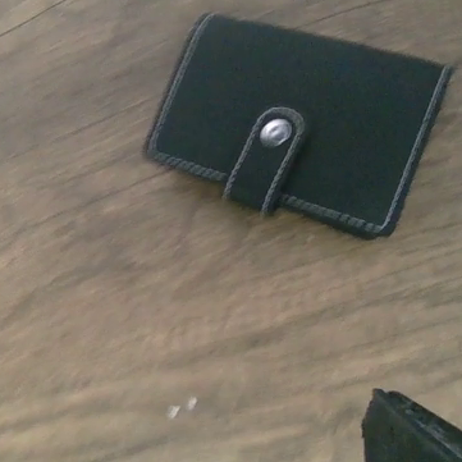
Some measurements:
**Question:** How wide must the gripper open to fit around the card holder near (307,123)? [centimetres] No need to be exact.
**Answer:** 10 centimetres

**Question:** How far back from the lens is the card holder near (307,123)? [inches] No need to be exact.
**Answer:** 8 inches

